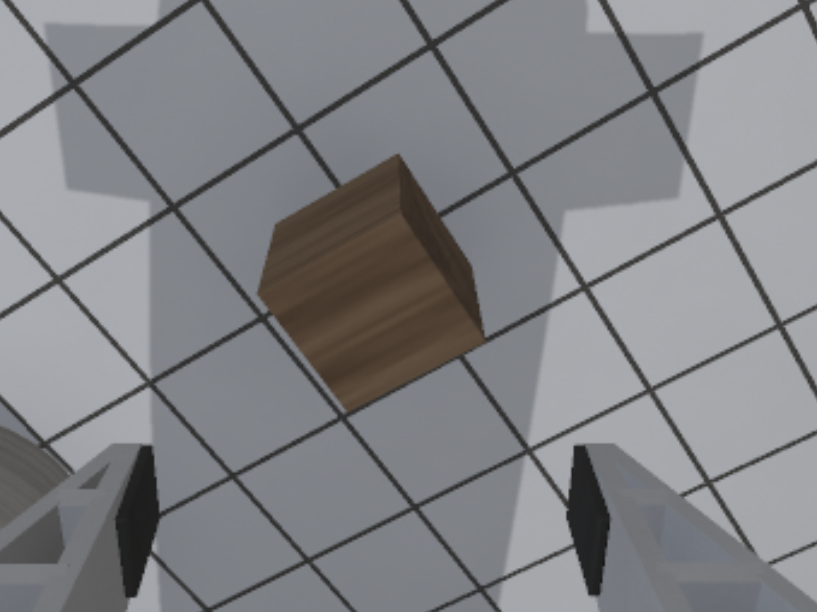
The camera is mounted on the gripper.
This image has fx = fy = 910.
For the fingers to point straight at the block located at (372, 285), how much horizontal and vertical travel is needed (mm)? Roughly is fine. Number only. Positive means right and down.

2, -9

How far does the TCP still need to travel forward to reach the level of the point at (488, 569) (mm)? Roughly is fine. Number only.

86

Where's the point at (488, 569) relative to the claw, left or right?

right

Distance between end-effector fingertips and the point at (502, 398) (mm)? Roughly is fine. Number only.

102

